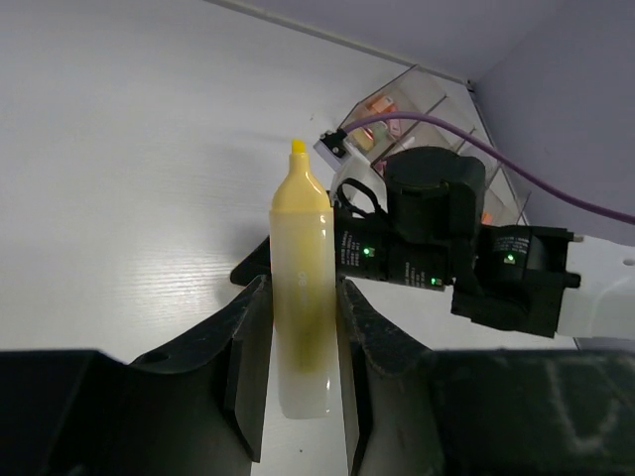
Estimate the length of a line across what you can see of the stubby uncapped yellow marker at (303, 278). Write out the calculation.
Physical size ≈ 2.1 cm
Edge pixels: (272, 280), (334, 277)
Size in the image = √((334 − 272)² + (280 − 277)²) = 62 px
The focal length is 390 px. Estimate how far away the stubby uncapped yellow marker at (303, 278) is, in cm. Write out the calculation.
Depth = focal length × physical size / size in the image = 390 × 2.1 / 62 = 13.2 cm
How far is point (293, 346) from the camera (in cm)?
13.8
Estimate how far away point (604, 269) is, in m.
0.265
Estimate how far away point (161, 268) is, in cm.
38.6
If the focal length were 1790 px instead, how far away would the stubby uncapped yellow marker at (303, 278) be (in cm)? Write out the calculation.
Depth = focal length × physical size / size in the image = 1790 × 2.1 / 62 = 60.6 cm
